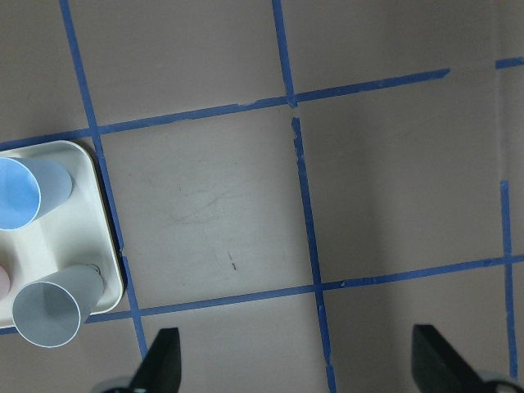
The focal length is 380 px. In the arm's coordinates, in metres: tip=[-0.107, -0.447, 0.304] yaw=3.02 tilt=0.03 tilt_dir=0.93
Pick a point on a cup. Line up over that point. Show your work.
Cup: at (51, 307)
Going straight down, the gripper lands at: (279, 209)
Offset right in the picture ≈ -0.277 m
Offset up in the picture ≈ -0.107 m
Picture right, in the arm's axes = (cos(yaw), sin(yaw)) = (cos(3.02), sin(3.02)) = (-0.993, 0.121)
Picture up, in the arm's axes = (-sin(yaw), cos(yaw)) = (-0.121, -0.993)
Move = offset right × picture right + offset up × picture up = -0.277 × (-0.993, 0.121) + (-0.107) × (-0.121, -0.993) = (0.288, 0.073) m
Target = tip + move = (-0.107, -0.447) + (0.288, 0.073) = (0.181, -0.374) m
Distance to move = √(0.288² + 0.073²) = 0.297 m
Lined up before moving (within 0.02 m)? 0.297 ≥ 0.02, so no
